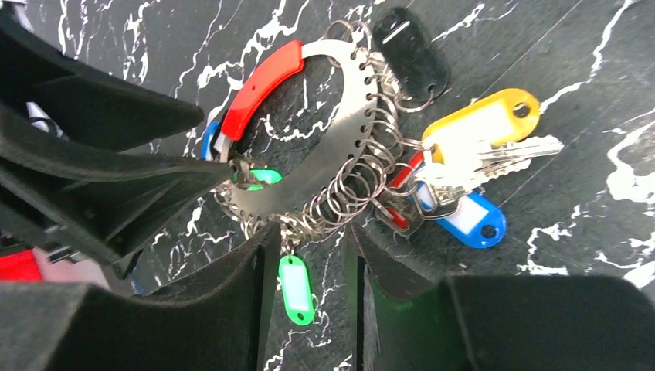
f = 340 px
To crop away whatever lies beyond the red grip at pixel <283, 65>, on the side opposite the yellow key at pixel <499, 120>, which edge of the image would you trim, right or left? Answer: left
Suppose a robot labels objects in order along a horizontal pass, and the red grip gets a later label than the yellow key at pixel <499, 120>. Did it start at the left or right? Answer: right
